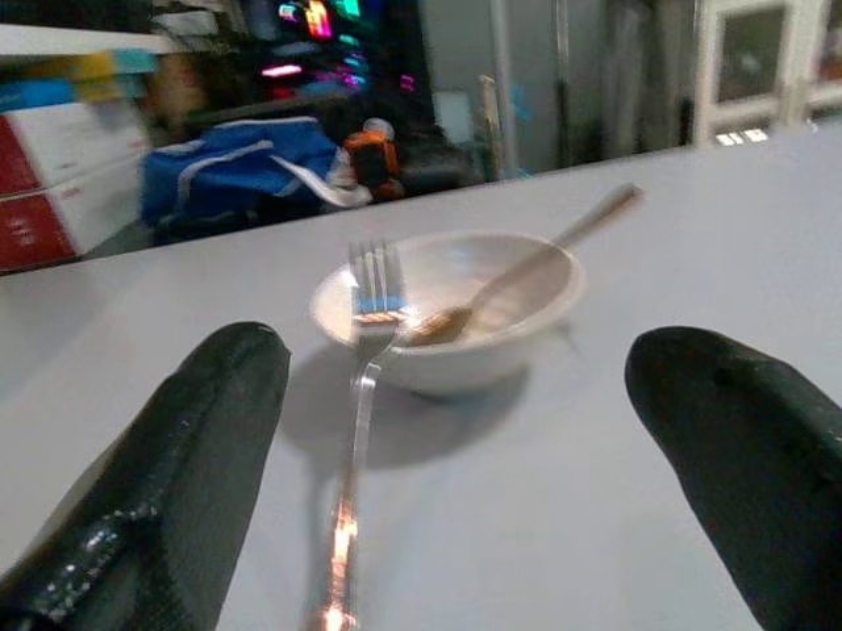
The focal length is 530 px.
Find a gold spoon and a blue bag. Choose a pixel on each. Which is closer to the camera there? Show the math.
Gold spoon: pixel (442, 327), depth ≈ 32.9 cm
Blue bag: pixel (244, 161), depth ≈ 76.0 cm
Comparison: 32.9 < 76.0
Closer to the camera: gold spoon
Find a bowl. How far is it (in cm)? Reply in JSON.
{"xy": [445, 266], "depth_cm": 37.4}
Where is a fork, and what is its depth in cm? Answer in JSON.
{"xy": [375, 289], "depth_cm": 28.5}
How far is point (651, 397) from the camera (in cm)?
9.5
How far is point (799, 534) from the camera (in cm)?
6.4
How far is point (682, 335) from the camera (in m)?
0.09
